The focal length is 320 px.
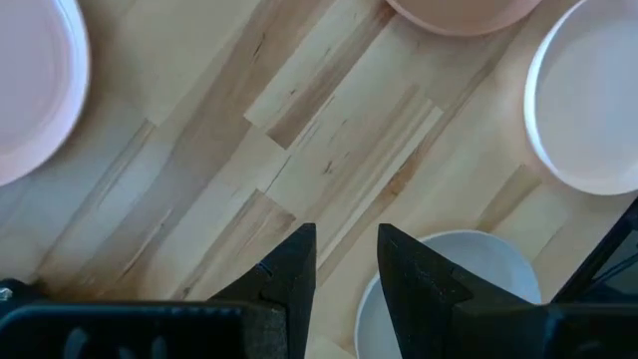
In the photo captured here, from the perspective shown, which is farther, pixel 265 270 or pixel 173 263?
pixel 173 263

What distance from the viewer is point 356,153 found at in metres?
0.28

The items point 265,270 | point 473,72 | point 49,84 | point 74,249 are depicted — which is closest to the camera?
point 265,270

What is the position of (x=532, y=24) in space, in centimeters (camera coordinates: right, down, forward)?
(19.1, -14.2, 28.8)

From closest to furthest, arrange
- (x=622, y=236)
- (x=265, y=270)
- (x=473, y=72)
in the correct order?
(x=265, y=270) < (x=473, y=72) < (x=622, y=236)

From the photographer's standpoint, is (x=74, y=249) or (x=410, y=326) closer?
(x=410, y=326)

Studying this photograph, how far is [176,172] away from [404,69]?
20.8 centimetres

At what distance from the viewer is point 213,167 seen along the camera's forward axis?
0.864ft

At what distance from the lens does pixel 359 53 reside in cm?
26.8

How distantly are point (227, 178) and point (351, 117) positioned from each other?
115 millimetres

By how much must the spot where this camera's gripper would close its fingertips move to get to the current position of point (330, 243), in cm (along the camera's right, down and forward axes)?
(-0.2, 3.6, 18.1)

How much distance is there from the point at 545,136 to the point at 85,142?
0.40m

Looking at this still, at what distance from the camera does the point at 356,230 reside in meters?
0.29

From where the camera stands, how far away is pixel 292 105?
26.6 centimetres

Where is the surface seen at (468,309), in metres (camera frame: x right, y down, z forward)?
(0.026, 0.022, 0.056)

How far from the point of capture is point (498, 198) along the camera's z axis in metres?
0.31

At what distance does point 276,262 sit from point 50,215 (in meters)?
0.27

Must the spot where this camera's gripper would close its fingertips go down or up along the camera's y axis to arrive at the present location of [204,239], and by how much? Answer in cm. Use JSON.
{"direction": "down", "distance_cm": 3.0}

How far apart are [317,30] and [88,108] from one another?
0.19m

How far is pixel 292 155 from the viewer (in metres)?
0.27

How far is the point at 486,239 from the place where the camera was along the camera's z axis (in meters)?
0.30

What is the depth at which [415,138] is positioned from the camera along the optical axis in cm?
28.7

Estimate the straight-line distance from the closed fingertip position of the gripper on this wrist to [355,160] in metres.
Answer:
0.18

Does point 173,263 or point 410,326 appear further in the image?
point 173,263

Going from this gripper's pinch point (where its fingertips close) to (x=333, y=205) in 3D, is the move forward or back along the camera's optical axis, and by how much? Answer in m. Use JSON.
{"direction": "forward", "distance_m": 0.176}

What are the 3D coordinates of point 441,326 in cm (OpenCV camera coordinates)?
(2.4, 2.9, 6.4)

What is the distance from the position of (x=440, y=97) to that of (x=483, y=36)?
0.07 metres
